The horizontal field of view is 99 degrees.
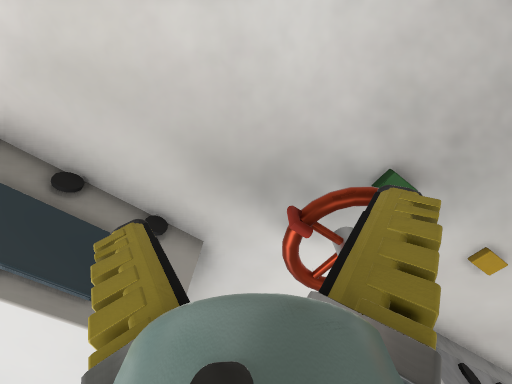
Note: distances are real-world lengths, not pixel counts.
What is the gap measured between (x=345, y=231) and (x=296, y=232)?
6.3 cm

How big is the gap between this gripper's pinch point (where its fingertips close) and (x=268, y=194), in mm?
171

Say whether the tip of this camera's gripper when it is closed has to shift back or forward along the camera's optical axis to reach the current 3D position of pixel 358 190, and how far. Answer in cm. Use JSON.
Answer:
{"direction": "forward", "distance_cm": 5.4}

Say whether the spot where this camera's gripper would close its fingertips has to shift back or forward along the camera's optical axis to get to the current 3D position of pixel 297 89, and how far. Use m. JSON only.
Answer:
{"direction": "forward", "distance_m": 0.108}

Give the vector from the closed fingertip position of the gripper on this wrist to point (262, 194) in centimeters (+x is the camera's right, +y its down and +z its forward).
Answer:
(0.6, -1.5, 16.9)

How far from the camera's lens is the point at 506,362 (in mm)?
489

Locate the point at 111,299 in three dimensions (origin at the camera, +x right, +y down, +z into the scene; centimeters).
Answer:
(-4.7, 3.5, 7.2)

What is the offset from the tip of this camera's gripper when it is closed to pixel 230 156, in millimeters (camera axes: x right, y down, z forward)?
(-33, -61, 144)

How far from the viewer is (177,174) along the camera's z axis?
274 millimetres

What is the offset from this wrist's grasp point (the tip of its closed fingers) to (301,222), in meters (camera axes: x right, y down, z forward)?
(0.032, 0.005, 0.050)

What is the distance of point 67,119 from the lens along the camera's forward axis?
0.797 ft

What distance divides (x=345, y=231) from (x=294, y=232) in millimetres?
53

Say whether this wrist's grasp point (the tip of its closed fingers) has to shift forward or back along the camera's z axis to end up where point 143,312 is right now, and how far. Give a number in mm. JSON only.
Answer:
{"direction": "back", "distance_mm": 53}

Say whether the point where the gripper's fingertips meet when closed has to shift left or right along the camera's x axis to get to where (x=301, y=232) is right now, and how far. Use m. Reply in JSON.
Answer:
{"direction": "right", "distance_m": 0.033}

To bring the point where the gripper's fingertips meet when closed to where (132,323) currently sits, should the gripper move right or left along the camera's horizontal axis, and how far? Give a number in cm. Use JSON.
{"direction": "left", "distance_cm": 3.7}

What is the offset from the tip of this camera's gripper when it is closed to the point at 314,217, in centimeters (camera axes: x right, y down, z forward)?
(4.5, 0.2, 6.1)

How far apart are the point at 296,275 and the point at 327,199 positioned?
0.282ft

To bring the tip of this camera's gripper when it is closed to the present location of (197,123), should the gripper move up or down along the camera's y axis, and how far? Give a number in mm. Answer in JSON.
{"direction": "up", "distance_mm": 95}

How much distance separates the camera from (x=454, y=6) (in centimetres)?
19.1

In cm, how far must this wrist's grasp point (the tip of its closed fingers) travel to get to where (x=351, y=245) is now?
5.1
